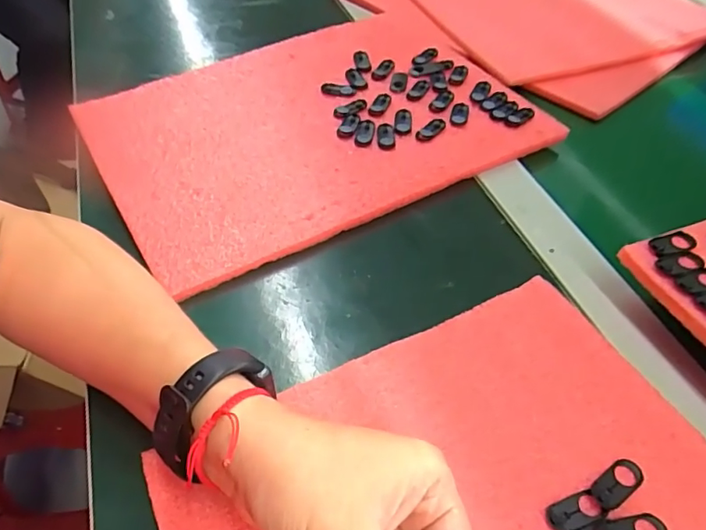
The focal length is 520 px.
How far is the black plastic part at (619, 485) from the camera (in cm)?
24.9
